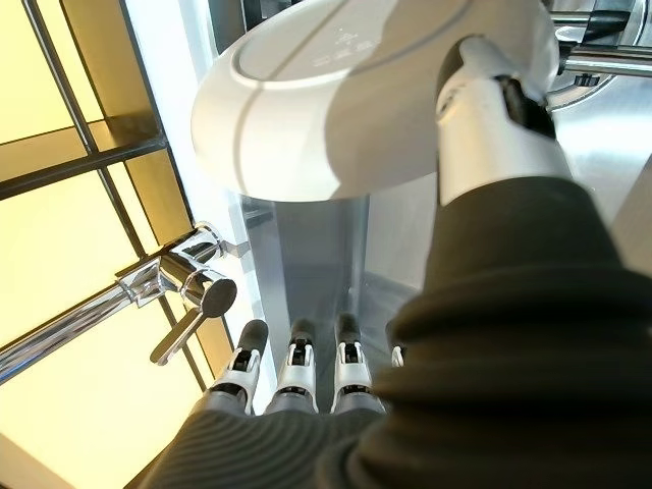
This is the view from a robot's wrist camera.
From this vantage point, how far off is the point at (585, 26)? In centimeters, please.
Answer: 17.1 centimetres.
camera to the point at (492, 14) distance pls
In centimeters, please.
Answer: 10.9 centimetres.
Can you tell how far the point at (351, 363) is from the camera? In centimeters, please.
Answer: 10.6 centimetres.
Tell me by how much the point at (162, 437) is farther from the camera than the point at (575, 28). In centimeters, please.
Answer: 39.7 centimetres.
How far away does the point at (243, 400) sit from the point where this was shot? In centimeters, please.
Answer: 9.2 centimetres.
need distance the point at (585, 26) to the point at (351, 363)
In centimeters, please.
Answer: 22.3 centimetres.
